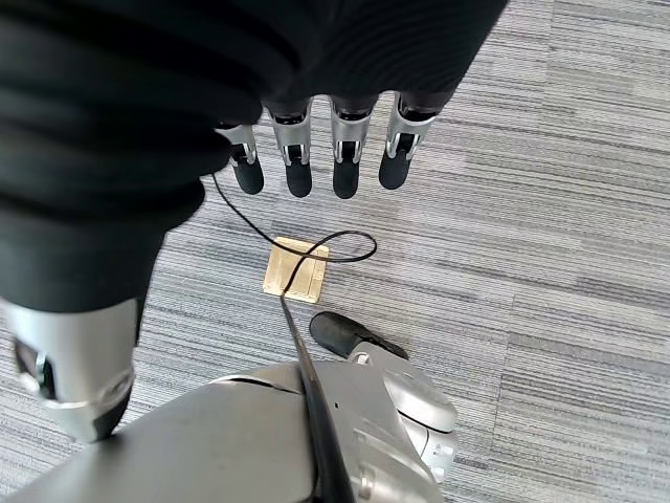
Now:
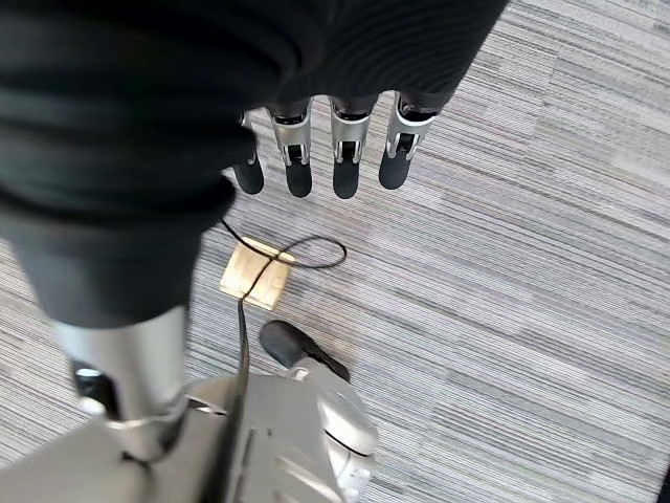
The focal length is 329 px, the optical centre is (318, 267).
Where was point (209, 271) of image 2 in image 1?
[250, 276]
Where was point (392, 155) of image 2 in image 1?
on the gripper
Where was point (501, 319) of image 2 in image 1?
[554, 271]
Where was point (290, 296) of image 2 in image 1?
[332, 286]
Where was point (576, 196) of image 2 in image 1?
[604, 133]
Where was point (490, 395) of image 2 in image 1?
[558, 352]
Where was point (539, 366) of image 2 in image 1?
[604, 313]
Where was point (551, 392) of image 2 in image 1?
[622, 338]
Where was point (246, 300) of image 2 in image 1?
[288, 296]
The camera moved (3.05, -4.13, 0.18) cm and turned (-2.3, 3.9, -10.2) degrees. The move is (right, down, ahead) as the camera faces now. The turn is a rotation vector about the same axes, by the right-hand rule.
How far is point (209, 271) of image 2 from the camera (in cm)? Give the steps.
In image 1: (250, 276)
Lens distortion: small
With the camera's turn undone = (250, 276) rotated by (2.3, -3.9, 10.2) degrees = (227, 248)
Parallax in y = 248 − 271 = -23 px
Pixels from centre = 248 − 267 = -19 px
Depth = (focal length × move down − pixels from centre × move ahead) ÷ parallax = (329 × (-4.13) − (-19) × 0.18) ÷ (-23) = (-1358.77 − (-3.42)) ÷ (-23) = -1355.35 ÷ (-23) = 58.9 cm
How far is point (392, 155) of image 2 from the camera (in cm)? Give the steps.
In image 1: it moves with the camera, so can't triangulate
Estimated depth ≈ 16.9 cm
